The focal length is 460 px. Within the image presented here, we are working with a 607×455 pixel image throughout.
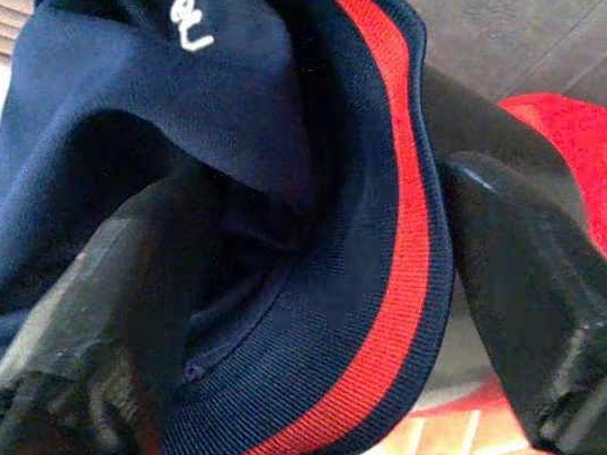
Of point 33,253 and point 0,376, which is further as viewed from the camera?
point 33,253

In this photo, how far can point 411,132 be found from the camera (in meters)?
0.091

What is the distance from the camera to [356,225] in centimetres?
10.4

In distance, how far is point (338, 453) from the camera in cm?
8.8

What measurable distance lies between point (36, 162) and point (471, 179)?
8.7cm

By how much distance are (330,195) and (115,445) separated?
0.070 m

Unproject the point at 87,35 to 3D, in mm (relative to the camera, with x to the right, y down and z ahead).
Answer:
(-48, -43, 101)

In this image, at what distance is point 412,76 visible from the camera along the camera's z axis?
0.091 metres

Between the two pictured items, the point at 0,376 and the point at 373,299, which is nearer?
the point at 0,376

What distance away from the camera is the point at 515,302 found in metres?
0.072

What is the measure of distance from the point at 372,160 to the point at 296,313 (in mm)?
38

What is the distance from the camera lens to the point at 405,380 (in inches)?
3.39

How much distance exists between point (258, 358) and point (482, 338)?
0.045 m

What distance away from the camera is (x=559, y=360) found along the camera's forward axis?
62 millimetres

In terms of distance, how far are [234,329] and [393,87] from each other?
6.7cm

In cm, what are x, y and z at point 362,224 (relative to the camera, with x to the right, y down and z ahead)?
(1.3, -0.1, 10.2)

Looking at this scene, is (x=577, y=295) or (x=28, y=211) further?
(x=28, y=211)

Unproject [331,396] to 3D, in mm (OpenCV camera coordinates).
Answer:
(6, 34, 92)

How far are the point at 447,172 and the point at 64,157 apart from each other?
3.03 inches

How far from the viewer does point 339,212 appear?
110 millimetres

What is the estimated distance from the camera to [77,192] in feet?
0.330
